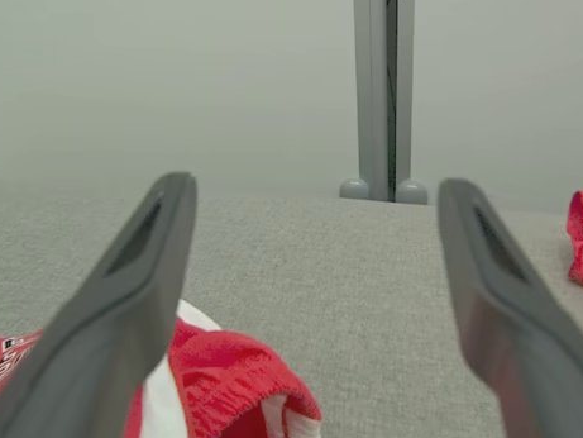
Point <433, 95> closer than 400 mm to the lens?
no

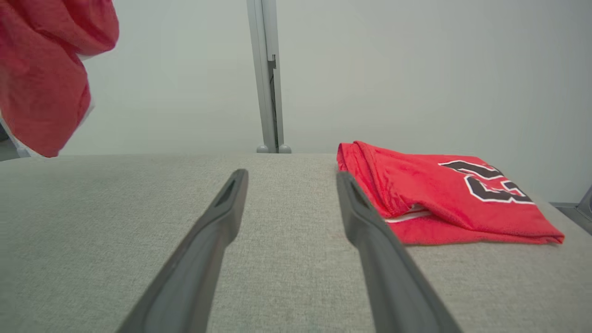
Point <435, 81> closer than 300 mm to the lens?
no

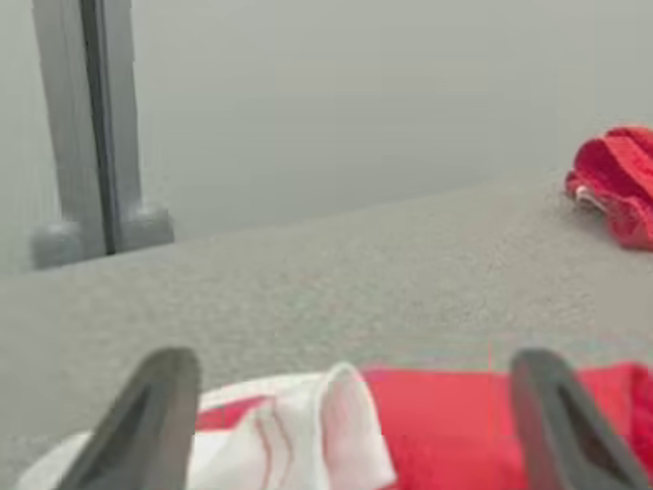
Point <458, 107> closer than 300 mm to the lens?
no

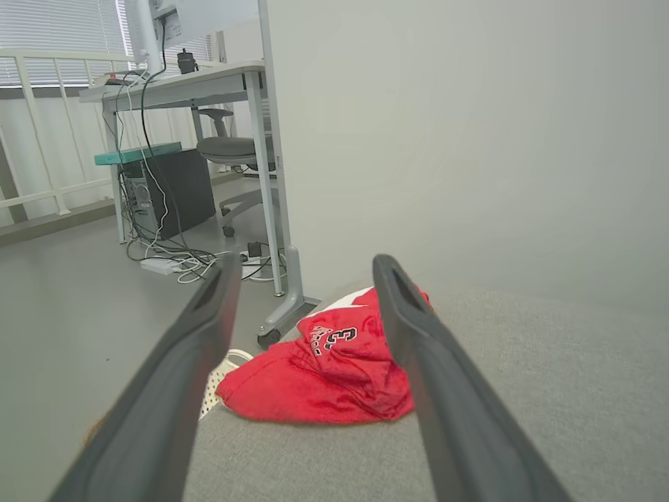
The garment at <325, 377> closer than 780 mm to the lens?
yes

